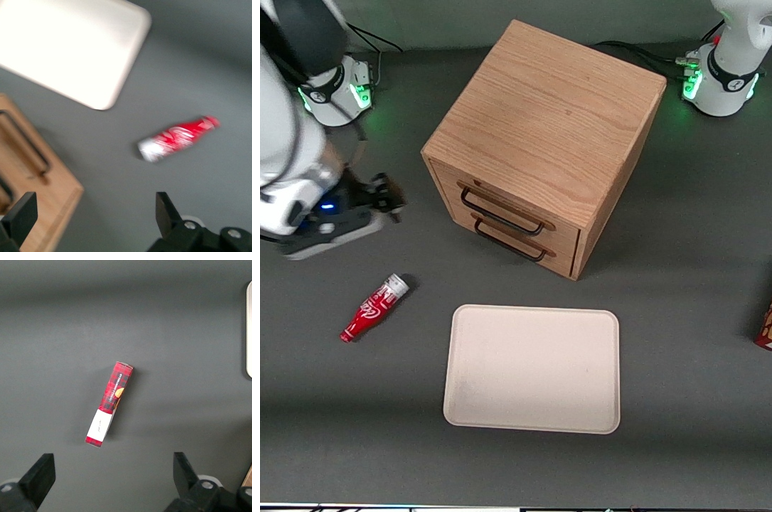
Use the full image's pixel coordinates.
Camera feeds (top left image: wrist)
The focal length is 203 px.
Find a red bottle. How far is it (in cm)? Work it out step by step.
Pixel: (178, 137)
Edges: (174, 125), (184, 148)
Span in pixels = √((184 − 174)² + (148 − 125)²) = 25 px
Real span ≈ 6.4 cm
Depth = focal length × real span ÷ span in pixels = 203 × 6.4 ÷ 25 = 52.0 cm
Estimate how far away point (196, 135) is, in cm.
49.1
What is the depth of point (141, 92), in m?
0.509
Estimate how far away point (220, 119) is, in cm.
49.9
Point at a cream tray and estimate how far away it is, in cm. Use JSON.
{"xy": [65, 50], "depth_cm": 51.2}
